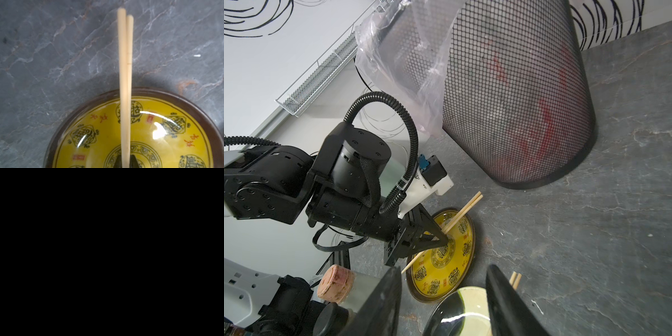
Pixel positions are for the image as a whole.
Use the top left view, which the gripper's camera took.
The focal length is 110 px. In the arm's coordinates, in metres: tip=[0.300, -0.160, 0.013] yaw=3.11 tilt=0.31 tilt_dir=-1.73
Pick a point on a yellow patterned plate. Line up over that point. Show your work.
Yellow patterned plate: at (164, 151)
Spot straight below the gripper: (125, 159)
Error right in the picture ~ 0.035 m
Error up in the picture ~ 0.004 m
Picture right, in the arm's axes = (cos(yaw), sin(yaw)) = (cos(3.11), sin(3.11)) = (-1.000, 0.032)
Picture up, in the arm's axes = (-sin(yaw), cos(yaw)) = (-0.032, -1.000)
Move = error right * picture right + error up * picture up = 0.035 * (-1.000, 0.032) + 0.004 * (-0.032, -1.000) = (-0.035, -0.003) m
Goal = tip + move = (0.300, -0.160) + (-0.035, -0.003) = (0.265, -0.163) m
Distance to move = sqrt((-0.035)**2 + (-0.003)**2) = 0.035 m
Lined up to begin with (within 0.02 m)? 0.035 >= 0.02, so no
